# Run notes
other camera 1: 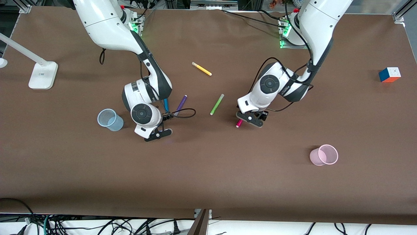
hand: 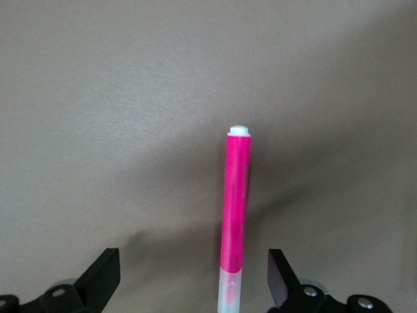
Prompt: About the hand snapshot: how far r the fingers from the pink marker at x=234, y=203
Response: 4.4 cm.

